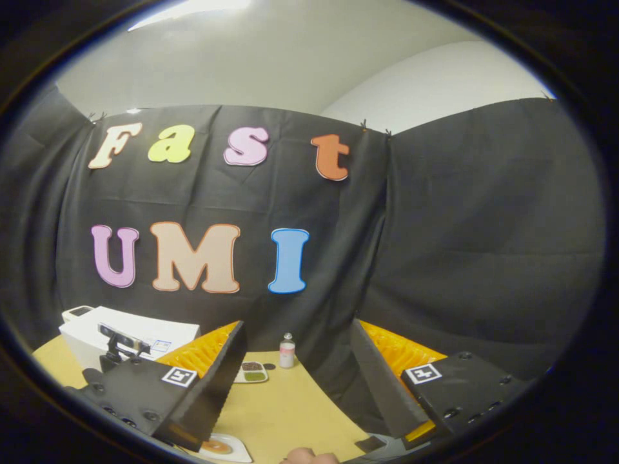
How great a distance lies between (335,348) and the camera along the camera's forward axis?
91.1 centimetres

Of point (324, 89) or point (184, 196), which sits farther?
point (324, 89)

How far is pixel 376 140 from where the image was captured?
995mm

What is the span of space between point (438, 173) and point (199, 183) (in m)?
0.972

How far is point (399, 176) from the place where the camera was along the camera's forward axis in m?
0.900

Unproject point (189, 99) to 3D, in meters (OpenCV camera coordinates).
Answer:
(-1.261, -1.638, 1.496)

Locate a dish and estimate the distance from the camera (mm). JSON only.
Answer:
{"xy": [255, 372], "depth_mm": 578}

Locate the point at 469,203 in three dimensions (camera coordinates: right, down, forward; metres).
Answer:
(0.575, -0.117, 0.575)

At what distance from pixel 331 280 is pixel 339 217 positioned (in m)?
0.318

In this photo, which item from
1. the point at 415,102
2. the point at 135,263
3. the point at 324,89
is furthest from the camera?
the point at 324,89

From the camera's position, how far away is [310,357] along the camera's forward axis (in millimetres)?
858

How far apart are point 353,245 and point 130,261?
97.5cm

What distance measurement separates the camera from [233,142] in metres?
0.770

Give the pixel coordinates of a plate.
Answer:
[220,448]

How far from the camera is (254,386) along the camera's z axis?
0.497 m

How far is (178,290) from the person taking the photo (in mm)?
661

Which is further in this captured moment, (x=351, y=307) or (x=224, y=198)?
(x=351, y=307)

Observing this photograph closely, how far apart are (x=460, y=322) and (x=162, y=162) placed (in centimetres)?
132.5

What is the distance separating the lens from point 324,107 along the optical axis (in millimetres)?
1870
